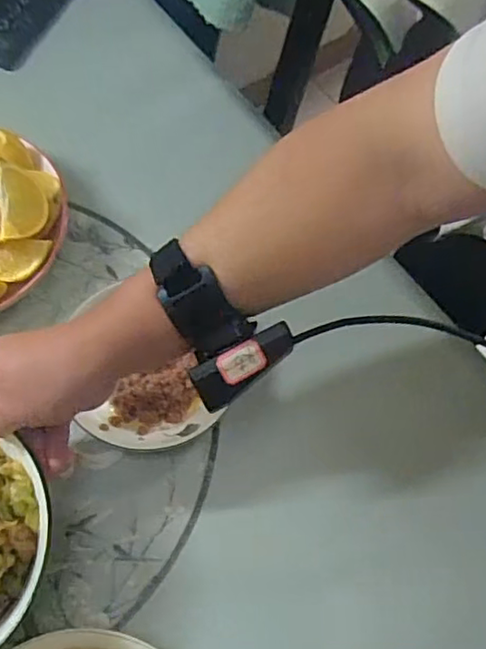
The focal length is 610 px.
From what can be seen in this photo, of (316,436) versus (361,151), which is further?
(316,436)

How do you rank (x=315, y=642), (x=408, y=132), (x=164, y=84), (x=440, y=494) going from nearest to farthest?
1. (x=408, y=132)
2. (x=315, y=642)
3. (x=440, y=494)
4. (x=164, y=84)

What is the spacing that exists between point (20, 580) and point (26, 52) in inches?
21.11

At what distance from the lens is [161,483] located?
472 millimetres

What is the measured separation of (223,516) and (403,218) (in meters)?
0.253

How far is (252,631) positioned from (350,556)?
9.4 centimetres

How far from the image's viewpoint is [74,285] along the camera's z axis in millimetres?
545

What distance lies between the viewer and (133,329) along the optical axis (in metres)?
0.371

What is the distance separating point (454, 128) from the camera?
30.6 cm

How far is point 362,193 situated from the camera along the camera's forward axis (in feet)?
1.153

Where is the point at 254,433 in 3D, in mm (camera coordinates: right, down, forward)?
(8, 92, 495)

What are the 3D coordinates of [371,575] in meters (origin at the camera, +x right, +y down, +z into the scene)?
(0.097, 0.194, 0.457)

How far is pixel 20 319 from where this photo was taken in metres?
0.527

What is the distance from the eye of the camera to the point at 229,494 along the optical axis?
0.472 metres

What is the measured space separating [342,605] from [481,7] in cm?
52.1

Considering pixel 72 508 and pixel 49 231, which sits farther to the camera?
pixel 49 231

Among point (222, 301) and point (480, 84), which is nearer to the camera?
point (480, 84)

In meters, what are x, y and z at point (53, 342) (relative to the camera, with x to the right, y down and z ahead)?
(-0.121, 0.014, 0.381)

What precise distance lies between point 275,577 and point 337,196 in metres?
0.280

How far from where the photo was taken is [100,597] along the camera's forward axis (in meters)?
0.428

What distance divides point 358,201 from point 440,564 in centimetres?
28.5

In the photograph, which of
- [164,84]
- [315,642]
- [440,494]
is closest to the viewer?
[315,642]

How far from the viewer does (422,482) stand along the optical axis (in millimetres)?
490
